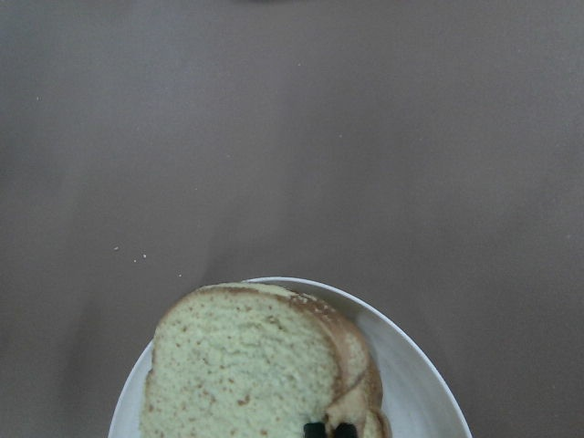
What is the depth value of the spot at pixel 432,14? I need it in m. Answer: 0.268 m
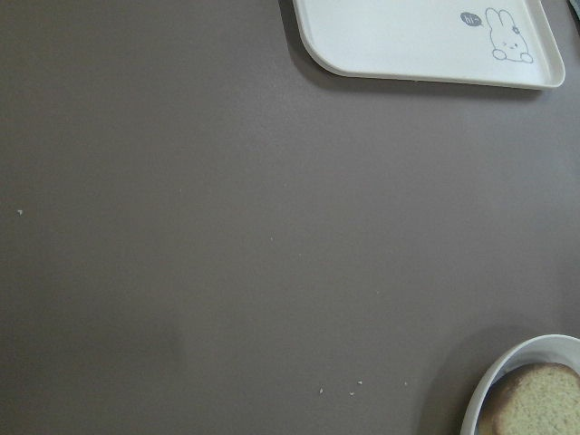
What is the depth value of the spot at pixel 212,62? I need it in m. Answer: 0.292 m
